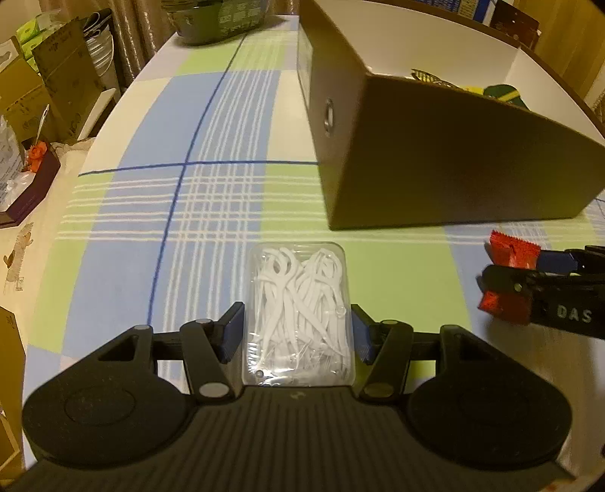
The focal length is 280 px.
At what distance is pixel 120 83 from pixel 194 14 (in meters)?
1.262

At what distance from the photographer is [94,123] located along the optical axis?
793mm

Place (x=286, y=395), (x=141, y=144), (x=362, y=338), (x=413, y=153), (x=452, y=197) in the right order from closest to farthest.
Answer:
1. (x=286, y=395)
2. (x=362, y=338)
3. (x=413, y=153)
4. (x=452, y=197)
5. (x=141, y=144)

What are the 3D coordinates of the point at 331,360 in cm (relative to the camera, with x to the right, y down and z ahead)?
(1.4, 5.0, 11.3)

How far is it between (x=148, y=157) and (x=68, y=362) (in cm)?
19.2

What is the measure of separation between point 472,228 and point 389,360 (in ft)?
0.635

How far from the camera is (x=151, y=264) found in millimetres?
183

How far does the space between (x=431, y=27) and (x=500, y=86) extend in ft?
0.378

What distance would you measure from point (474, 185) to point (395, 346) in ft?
0.464

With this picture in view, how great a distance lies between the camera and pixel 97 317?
159mm

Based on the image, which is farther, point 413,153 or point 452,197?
point 452,197

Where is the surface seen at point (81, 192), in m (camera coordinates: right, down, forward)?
(-0.209, -0.049, 0.211)

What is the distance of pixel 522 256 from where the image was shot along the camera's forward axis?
0.526 ft

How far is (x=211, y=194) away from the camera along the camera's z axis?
21.5 cm

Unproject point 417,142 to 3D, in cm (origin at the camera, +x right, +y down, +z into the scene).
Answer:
(6.1, -5.2, 13.0)

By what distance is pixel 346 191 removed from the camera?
6.51 inches

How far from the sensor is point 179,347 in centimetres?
8.7

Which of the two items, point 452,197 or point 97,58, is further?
point 97,58

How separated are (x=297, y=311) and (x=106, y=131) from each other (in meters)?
0.301

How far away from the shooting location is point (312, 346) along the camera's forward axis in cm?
11.6

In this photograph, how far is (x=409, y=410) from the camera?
0.169ft

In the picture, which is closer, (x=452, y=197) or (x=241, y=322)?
(x=241, y=322)

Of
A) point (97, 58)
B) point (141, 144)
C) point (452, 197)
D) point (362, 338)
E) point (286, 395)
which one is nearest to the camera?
point (286, 395)
